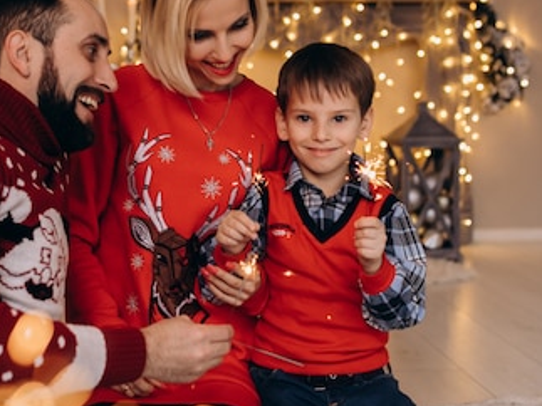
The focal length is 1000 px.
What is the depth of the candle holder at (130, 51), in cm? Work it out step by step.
Endpoints: (134, 35), (134, 64)
Physical size ≈ 13.2 cm
Size in the image = 64 − 35 = 29 px
Depth = focal length × physical size / size in the image = 1000 × 13.2 / 29 = 455.2 cm
